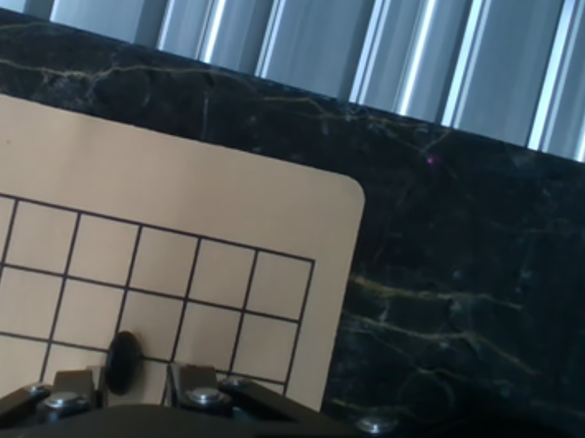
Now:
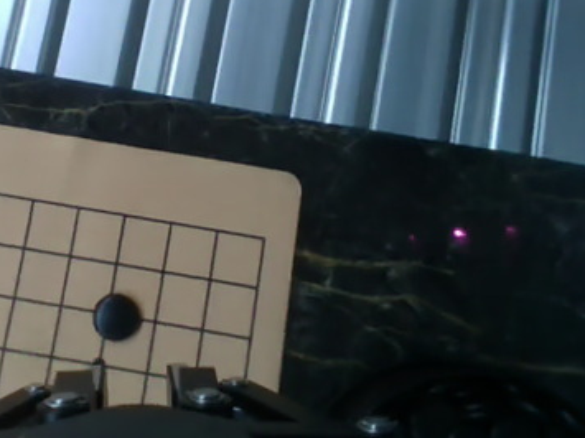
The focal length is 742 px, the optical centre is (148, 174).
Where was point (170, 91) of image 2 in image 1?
[208, 56]
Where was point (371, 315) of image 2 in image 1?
[426, 356]
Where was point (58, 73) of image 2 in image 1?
[55, 17]
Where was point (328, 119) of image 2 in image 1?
[404, 110]
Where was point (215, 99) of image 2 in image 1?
[266, 73]
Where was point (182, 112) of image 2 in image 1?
[223, 88]
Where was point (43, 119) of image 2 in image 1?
[34, 83]
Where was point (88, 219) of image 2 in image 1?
[91, 228]
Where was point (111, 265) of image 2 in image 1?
[119, 290]
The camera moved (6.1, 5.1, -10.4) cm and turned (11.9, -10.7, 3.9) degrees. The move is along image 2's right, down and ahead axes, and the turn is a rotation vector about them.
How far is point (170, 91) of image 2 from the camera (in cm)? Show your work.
Match in image 1: (208, 56)
Lens distortion: small
Corrected for the turn = (208, 56) rotated by (-11.9, 10.7, -3.9) degrees = (347, 201)
Disparity in x = 347 − 170 = 177 px
Pixels from centre = 347 − 148 = 199 px
Depth = (focal length × move right − pixels from centre × move ahead) ÷ disparity = (742 × 6.1 − 199 × (-10.4)) ÷ 177 = (4526.2 − (-2069.6)) ÷ 177 = 6595.8 ÷ 177 = 37.3 cm
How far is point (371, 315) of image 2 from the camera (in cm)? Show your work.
Match in image 1: (426, 356)
Lens distortion: small
Corrected for the turn = (426, 356) rotated by (-11.9, 10.7, -3.9) degrees = (650, 531)
Disparity in x = 650 − 371 = 279 px
Pixels from centre = 650 − 148 = 502 px
Depth = (focal length × move right − pixels from centre × move ahead) ÷ disparity = (742 × 6.1 − 502 × (-10.4)) ÷ 279 = (4526.2 − (-5220.8)) ÷ 279 = 9747 ÷ 279 = 34.9 cm
